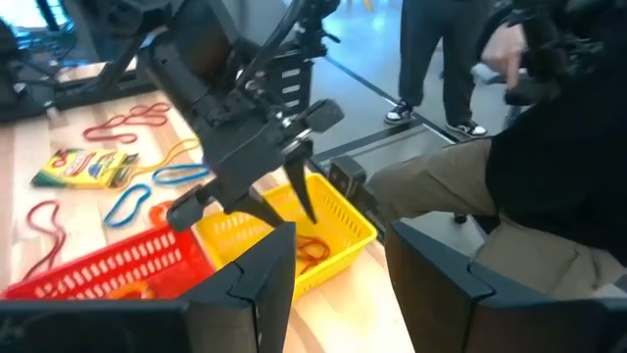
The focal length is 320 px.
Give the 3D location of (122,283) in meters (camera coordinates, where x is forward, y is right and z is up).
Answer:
(0.314, -0.192, -0.104)

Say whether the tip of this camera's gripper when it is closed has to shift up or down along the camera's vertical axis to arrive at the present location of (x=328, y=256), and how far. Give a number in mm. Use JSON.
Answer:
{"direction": "down", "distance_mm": 68}

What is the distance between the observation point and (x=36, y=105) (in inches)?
20.90

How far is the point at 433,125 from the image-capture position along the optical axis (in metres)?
2.163

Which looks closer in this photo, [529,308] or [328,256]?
[529,308]

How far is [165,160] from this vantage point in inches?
18.66

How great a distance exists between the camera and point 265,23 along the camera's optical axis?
210 millimetres

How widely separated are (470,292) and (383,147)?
6.328ft

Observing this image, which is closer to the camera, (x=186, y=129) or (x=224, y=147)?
(x=224, y=147)

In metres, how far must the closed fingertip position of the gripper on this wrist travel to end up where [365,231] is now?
0.228

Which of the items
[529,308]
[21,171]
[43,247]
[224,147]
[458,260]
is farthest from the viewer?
[21,171]

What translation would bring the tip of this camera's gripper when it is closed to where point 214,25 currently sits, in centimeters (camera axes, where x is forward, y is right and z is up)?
(9.2, -7.5, 11.8)

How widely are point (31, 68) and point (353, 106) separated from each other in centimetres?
193.9

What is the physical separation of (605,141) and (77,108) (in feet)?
3.043

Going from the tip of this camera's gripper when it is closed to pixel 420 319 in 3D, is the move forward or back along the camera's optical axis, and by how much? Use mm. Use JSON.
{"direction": "back", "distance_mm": 30}

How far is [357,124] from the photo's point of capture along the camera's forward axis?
2122 mm

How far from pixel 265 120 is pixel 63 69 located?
68.5 cm

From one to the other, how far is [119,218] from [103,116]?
0.265m

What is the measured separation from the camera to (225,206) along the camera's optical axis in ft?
0.888

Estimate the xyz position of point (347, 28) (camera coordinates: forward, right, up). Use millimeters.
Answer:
(3556, 358, 1693)

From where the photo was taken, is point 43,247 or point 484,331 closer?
point 484,331

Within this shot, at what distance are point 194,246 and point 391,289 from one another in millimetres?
209

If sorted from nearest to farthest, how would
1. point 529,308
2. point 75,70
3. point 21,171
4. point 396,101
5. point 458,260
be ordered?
point 529,308 < point 458,260 < point 21,171 < point 75,70 < point 396,101

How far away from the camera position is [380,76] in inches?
106.01

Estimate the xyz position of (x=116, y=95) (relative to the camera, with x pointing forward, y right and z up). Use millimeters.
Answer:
(596, -378, 159)

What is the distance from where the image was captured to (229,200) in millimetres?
267

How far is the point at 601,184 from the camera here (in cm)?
56.7
